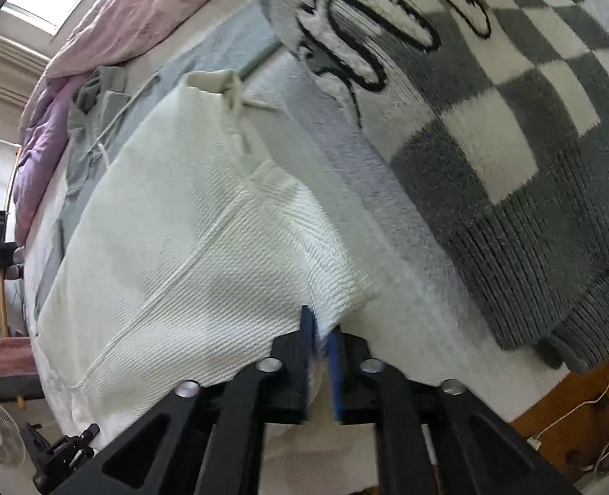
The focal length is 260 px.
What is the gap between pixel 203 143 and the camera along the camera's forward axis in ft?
0.554

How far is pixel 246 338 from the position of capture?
0.124 meters

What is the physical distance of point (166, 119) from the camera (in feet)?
0.592

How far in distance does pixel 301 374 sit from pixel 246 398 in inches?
0.87

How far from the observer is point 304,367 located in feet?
0.269

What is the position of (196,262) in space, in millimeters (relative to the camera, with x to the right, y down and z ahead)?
(-63, 8, 145)

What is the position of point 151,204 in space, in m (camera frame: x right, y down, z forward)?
(-0.118, -0.034, 0.177)

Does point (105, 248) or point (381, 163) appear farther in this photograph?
point (105, 248)

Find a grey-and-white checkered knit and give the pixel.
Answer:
(530, 120)

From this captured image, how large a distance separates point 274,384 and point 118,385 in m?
0.155

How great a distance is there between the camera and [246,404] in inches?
2.37

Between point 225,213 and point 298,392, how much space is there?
0.359ft

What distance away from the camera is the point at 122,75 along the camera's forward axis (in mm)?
350

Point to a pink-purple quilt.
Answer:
(102,47)

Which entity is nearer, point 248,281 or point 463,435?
point 463,435

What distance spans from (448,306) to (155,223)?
0.201 meters

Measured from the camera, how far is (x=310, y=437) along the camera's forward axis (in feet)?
0.497

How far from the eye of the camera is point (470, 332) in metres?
0.122

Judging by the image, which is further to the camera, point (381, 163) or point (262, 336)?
point (381, 163)
